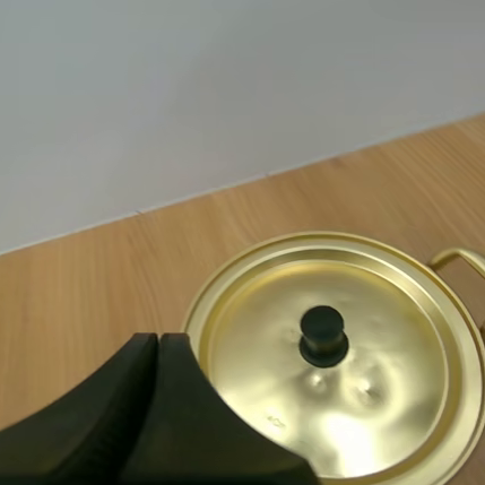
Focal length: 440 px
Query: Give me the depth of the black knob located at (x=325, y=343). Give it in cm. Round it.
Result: approximately 23 centimeters
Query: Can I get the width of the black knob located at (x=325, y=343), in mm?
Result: approximately 24 millimeters
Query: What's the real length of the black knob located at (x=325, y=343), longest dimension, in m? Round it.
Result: approximately 0.03 meters
